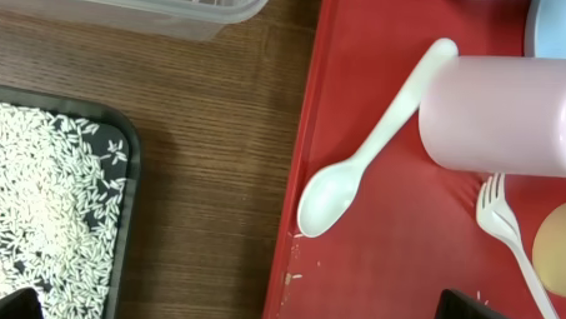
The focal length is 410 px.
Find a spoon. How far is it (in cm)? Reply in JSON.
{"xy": [331, 189], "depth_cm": 26.2}
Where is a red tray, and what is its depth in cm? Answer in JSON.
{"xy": [359, 282], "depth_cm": 27.8}
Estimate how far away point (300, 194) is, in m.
0.264
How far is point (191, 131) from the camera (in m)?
0.251
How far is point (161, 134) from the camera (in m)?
0.248
